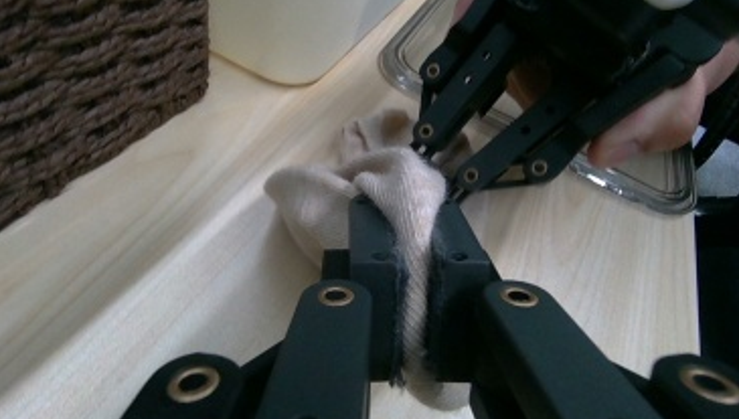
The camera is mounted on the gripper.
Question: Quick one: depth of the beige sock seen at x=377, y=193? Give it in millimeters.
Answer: 105

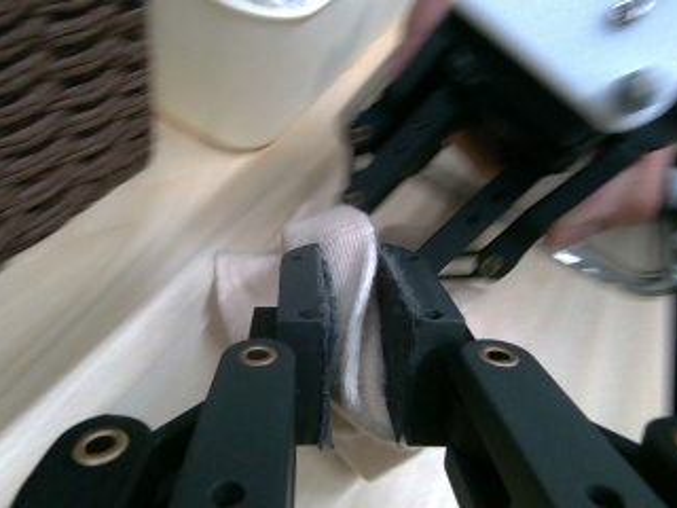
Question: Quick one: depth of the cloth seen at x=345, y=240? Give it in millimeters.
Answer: 131

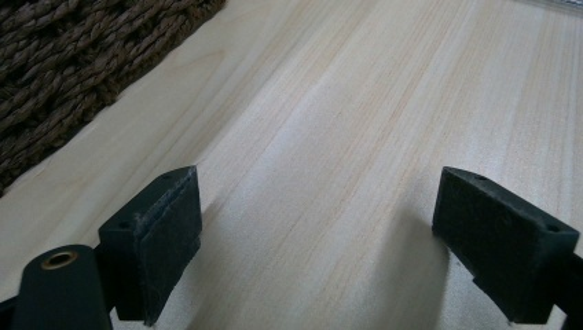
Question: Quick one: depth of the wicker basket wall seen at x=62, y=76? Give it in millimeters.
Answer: 104

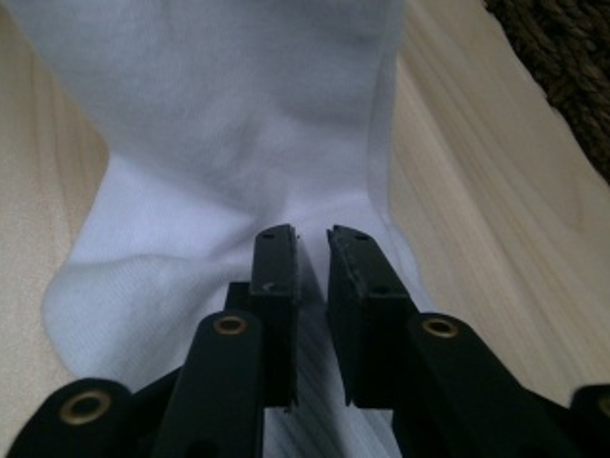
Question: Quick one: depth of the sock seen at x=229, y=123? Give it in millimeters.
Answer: 104

